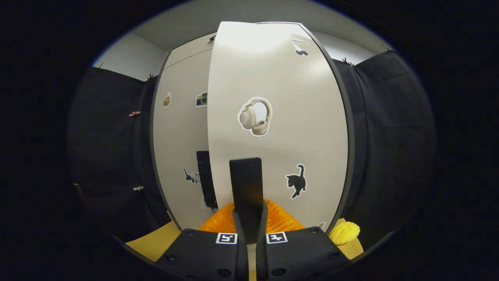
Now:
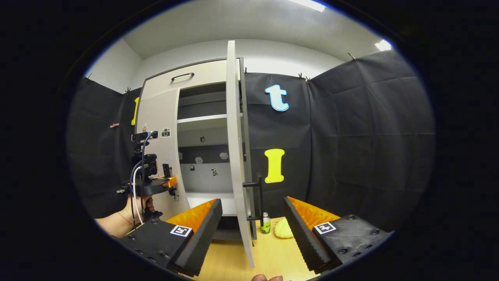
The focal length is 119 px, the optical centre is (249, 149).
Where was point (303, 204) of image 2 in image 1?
on the gripper
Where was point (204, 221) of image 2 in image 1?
on the gripper
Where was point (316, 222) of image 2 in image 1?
on the gripper
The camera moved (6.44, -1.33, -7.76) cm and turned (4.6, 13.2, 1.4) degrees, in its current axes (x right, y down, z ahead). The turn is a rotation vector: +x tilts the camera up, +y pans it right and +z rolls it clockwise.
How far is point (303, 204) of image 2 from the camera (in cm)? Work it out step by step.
Same point in image 1: it moves with the camera, so can't triangulate
Depth by eye ≈ 10.7 cm
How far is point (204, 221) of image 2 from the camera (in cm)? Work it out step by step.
Same point in image 1: it moves with the camera, so can't triangulate
Depth by eye ≈ 8.1 cm
